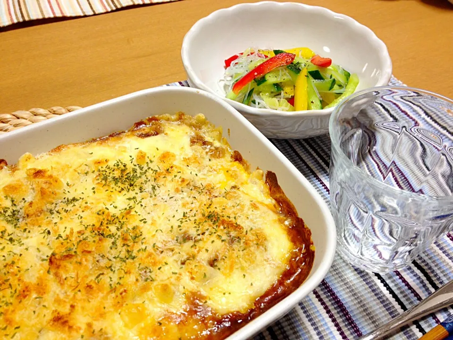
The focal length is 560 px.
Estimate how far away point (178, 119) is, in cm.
38.5
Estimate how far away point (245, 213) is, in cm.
33.2
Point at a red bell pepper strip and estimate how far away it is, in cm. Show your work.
Position in the image: (264, 70)
Edge pixels: (232, 88), (295, 54)
Apparent size = √((295 − 232)² + (88 − 54)²) = 72 px
Physical size ≈ 5.3 cm
Distance from the camera = focal length × physical size ÷ apparent size = 560 × 5.3 ÷ 72 = 41.2 cm
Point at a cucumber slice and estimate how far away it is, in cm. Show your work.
Position in the image: (347, 90)
Edge pixels: (328, 108), (358, 77)
Apparent size = √((358 − 328)² + (108 − 77)²) = 43 px
Physical size ≈ 3.3 cm
Distance from the camera = focal length × physical size ÷ apparent size = 560 × 3.3 ÷ 43 = 43.0 cm
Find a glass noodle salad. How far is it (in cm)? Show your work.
Position in the image: (286, 79)
Edge pixels: (224, 75), (357, 84)
Apparent size = √((357 − 224)² + (84 − 75)²) = 133 px
Physical size ≈ 9.9 cm
Distance from the camera = focal length × physical size ÷ apparent size = 560 × 9.9 ÷ 133 = 41.7 cm
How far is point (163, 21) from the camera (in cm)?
55.8
